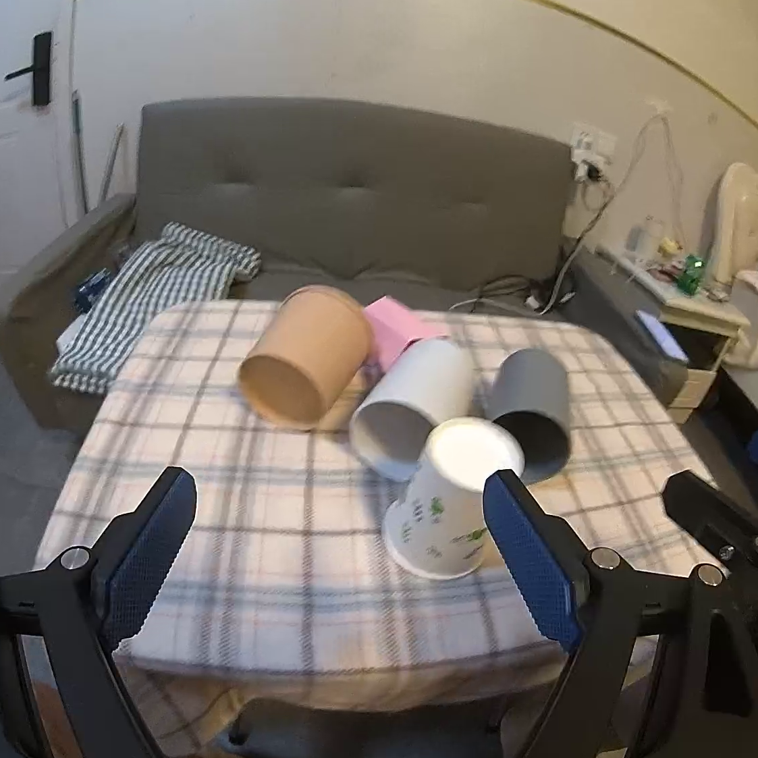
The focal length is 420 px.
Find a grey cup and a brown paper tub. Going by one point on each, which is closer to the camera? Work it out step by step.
Grey cup: at (528, 403), depth ≈ 26.4 cm
Brown paper tub: at (318, 339), depth ≈ 29.8 cm
Comparison: 26.4 < 29.8
Closer to the camera: grey cup
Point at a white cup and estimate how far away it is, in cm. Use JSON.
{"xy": [434, 531], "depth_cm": 20.7}
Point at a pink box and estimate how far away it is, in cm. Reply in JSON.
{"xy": [396, 327], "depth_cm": 35.4}
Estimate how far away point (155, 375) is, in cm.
35.5
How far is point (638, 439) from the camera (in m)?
0.336
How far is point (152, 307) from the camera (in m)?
0.755
